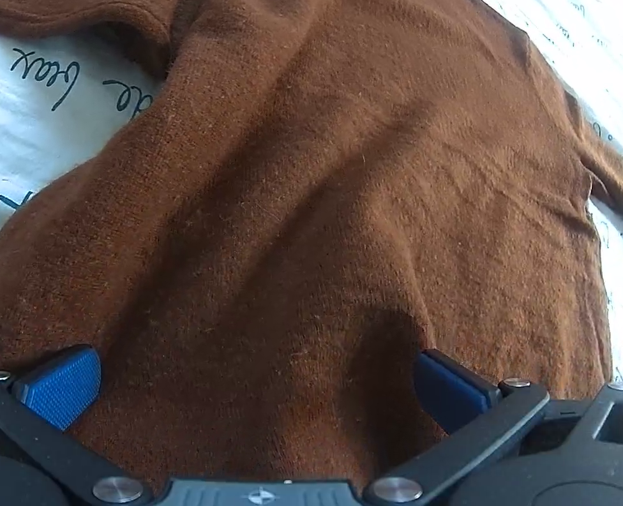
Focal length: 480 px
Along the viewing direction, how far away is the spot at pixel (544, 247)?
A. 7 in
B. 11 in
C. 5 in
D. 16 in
B
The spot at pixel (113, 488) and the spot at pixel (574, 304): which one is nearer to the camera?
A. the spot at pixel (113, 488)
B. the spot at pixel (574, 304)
A
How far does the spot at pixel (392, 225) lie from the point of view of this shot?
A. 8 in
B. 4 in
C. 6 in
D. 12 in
A
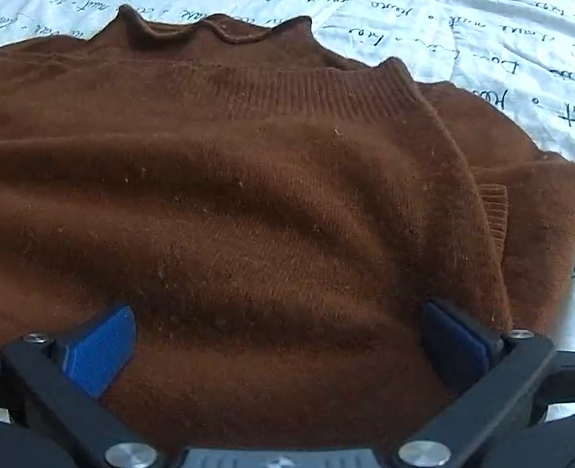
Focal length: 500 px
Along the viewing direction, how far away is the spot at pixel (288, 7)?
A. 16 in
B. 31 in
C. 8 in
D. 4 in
A
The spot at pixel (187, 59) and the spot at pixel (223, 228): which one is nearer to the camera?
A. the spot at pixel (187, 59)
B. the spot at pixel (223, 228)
B
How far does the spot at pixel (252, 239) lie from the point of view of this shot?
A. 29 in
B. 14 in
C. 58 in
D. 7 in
D
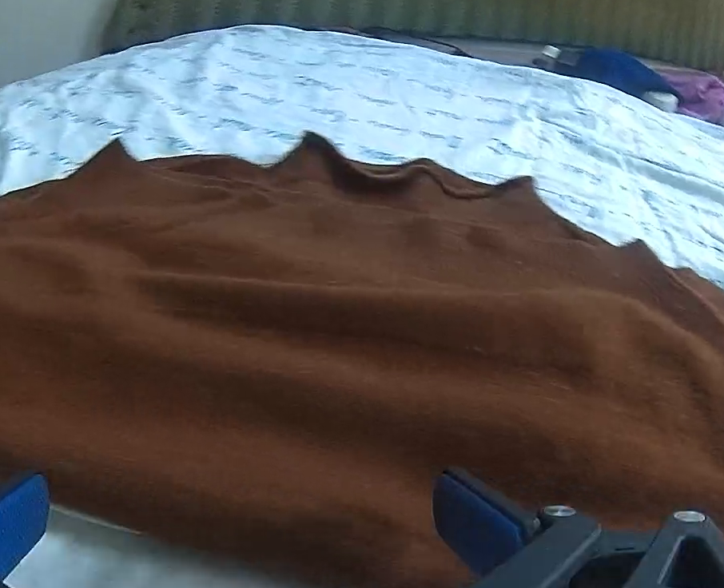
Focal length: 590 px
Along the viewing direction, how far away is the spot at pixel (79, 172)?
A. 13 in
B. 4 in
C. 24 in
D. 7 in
A
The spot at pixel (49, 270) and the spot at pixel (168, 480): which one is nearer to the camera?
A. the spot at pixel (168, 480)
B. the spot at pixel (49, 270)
A
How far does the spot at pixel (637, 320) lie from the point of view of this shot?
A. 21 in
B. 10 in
B
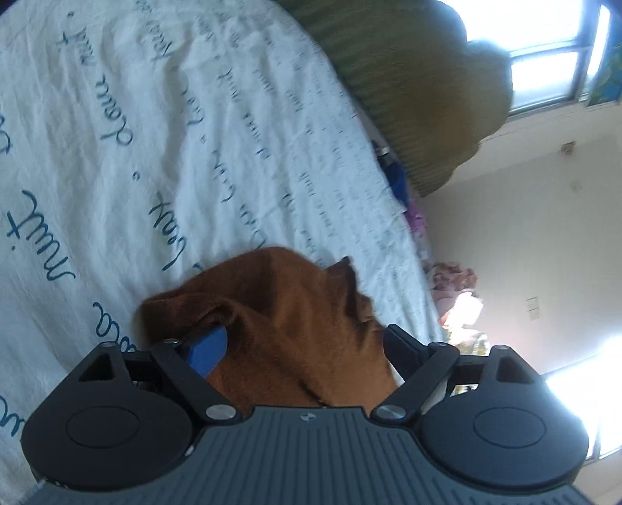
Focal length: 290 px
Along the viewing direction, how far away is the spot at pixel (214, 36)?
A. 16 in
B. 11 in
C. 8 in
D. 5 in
C
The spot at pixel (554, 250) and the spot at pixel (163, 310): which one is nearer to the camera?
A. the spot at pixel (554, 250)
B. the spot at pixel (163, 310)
B
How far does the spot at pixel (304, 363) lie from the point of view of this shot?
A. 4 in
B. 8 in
B
